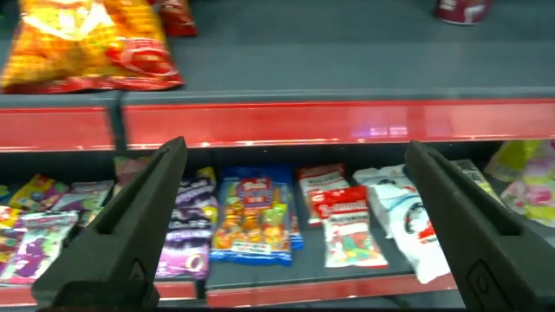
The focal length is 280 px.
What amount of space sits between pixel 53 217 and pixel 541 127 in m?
0.710

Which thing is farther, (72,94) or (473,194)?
(72,94)

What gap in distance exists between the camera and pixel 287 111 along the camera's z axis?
0.756ft

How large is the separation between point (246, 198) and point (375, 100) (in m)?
0.362

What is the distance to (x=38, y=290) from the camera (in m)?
0.062

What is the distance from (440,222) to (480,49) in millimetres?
291

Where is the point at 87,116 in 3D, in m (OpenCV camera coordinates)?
(-0.155, -0.037, 0.229)

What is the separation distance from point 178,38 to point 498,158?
26.21 inches

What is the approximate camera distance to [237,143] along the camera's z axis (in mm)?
236

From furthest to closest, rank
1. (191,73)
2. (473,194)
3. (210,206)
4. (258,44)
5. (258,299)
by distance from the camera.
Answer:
(210,206)
(258,299)
(258,44)
(191,73)
(473,194)

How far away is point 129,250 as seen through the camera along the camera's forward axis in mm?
76

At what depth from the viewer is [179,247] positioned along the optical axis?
49.3cm

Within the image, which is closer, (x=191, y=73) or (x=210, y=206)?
(x=191, y=73)

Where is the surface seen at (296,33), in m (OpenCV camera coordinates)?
(0.019, -0.147, 0.325)

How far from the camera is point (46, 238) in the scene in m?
0.503

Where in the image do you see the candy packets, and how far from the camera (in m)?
(347, 226), 0.517 m

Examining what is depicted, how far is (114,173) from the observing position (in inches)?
24.55

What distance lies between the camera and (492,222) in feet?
0.275
